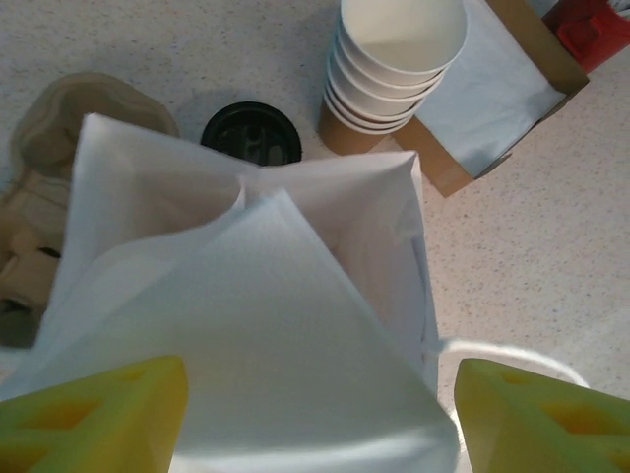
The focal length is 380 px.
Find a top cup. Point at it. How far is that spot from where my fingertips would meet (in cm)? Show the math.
Where the fingertips would meet: at (320, 376), depth ≈ 9.3 cm
Top cup: at (401, 41), depth ≈ 30.0 cm
Forward = object depth - fingertip depth = 30.0 - 9.3 = 20.7 cm
Right of the fingertips ≈ 6.7 cm
Down from the fingertips ≈ -18.7 cm
Total distance = sqrt(forward^2 + right^2 + down^2) = sqrt(20.7^2 + 6.7^2 + (-18.7)^2) = 28.7 cm
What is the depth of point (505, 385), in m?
0.074
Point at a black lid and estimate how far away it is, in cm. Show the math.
Pixel: (252, 132)
Edges: (211, 118), (300, 147)
Apparent span = sqrt((300 - 211)^2 + (147 - 118)^2) = 94 px
Real span ≈ 8.3 cm
Depth = focal length * real span / apparent span = 380 * 8.3 / 94 = 33.6 cm
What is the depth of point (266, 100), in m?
0.416
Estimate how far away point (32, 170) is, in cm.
27.3
